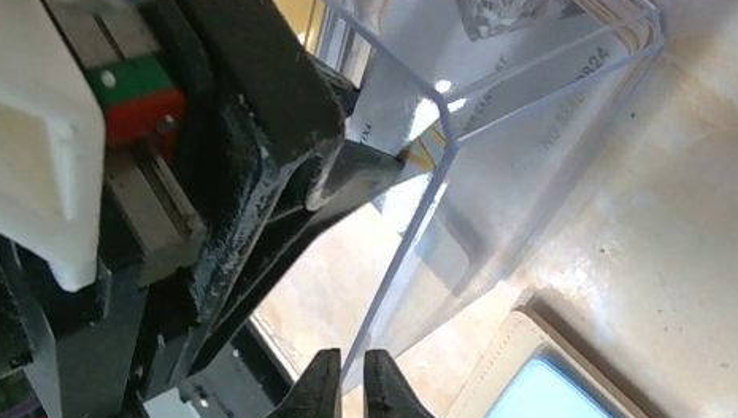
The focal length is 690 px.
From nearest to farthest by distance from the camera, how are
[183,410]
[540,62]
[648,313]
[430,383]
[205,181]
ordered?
[205,181], [540,62], [648,313], [430,383], [183,410]

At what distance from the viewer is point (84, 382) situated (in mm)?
87

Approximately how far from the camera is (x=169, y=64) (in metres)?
0.067

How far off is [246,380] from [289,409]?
28.3 cm

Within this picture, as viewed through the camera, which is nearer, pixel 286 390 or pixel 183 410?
pixel 286 390

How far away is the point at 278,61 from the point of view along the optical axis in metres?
0.070

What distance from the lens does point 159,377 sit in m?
0.123

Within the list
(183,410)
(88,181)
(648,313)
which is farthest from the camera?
(183,410)

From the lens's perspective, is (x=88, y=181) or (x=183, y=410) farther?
(x=183, y=410)

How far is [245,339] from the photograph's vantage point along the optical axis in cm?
36.4

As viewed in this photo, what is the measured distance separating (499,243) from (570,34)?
61mm

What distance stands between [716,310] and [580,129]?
0.048 meters

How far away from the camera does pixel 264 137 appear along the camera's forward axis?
67 millimetres

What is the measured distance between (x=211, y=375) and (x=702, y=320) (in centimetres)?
31.7

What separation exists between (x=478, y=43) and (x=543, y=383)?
0.308ft

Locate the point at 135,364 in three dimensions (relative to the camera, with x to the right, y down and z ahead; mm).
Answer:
(-41, 28, 120)

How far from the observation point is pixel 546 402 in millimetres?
188

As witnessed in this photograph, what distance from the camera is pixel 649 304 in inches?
6.14

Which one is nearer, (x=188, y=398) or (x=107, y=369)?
(x=107, y=369)

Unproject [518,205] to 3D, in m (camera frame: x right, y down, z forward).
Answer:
(0.037, -0.001, 0.169)

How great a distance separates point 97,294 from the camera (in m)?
0.069

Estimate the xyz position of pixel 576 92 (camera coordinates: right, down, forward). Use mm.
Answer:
(42, -23, 140)

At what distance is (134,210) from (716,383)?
0.137 m
